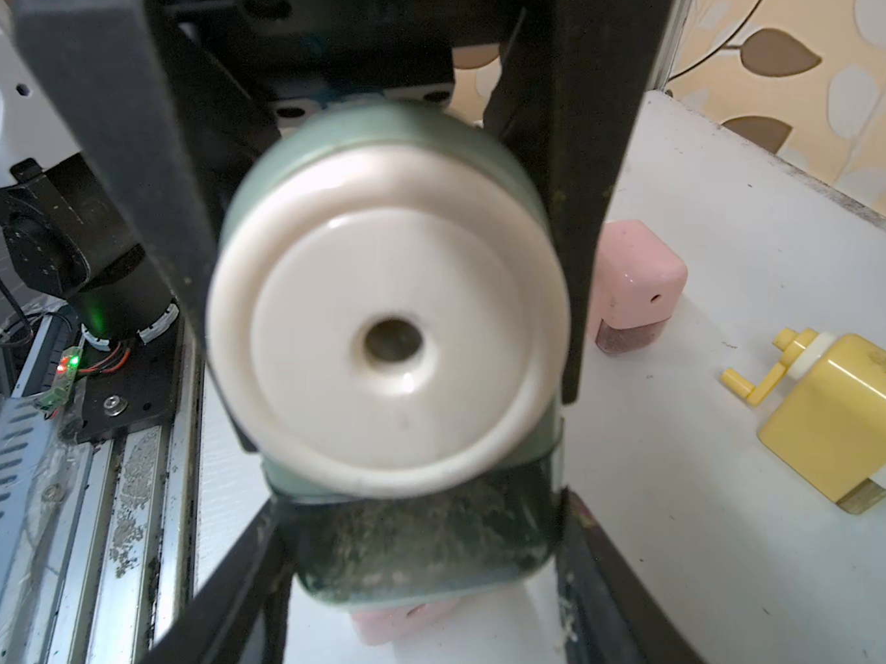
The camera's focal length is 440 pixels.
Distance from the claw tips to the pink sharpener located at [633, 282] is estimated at twenty-six centimetres.
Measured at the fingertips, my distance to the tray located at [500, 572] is two centimetres.
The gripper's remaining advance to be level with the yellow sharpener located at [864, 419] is twelve centimetres.
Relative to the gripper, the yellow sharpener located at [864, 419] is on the right.
